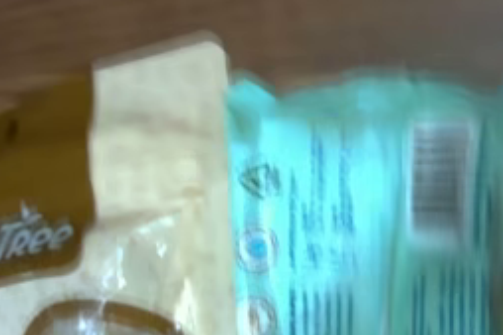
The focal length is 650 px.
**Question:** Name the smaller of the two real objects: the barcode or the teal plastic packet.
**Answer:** The barcode.

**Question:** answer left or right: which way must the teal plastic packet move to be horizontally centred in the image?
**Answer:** Left.

